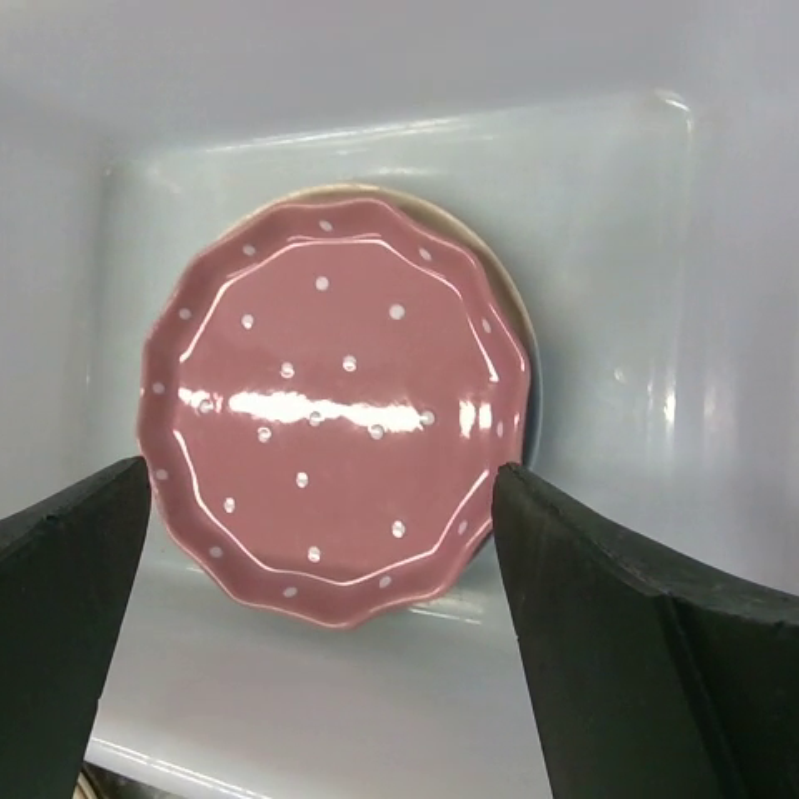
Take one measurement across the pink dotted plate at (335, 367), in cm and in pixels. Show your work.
Real span ≈ 19.2 cm
Edges: (230, 594), (428, 232)
Span in the image = √((428 − 230)² + (594 − 232)²) = 413 px
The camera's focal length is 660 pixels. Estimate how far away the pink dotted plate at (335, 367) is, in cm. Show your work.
Distance = focal length × real span ÷ span in the image = 660 × 19.2 ÷ 413 = 30.7 cm
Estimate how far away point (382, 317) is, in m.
0.30
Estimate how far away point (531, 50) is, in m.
0.27
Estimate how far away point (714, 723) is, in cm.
6.1
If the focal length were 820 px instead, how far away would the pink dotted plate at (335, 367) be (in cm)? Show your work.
Distance = focal length × real span ÷ span in the image = 820 × 19.2 ÷ 413 = 38.1 cm
